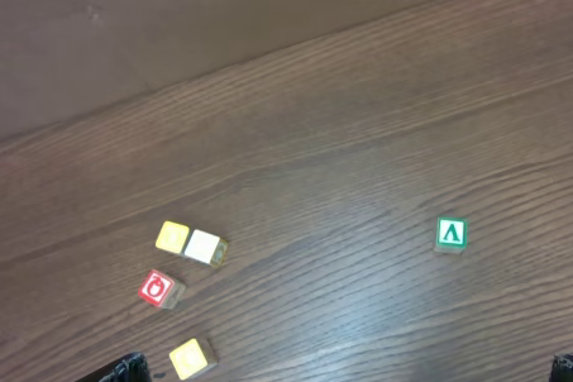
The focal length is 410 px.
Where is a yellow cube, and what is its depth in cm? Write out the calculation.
Pixel: (194, 359)
Opposite edges: (186, 343), (200, 373)
Apparent size = √((200 - 186)² + (373 - 343)²) = 33 px
Real size ≈ 3.2 cm
Depth = focal length × real size / apparent size = 410 × 3.2 / 33 = 39.8 cm
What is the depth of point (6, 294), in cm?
46.7
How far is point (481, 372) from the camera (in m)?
0.403
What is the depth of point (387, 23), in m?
0.526
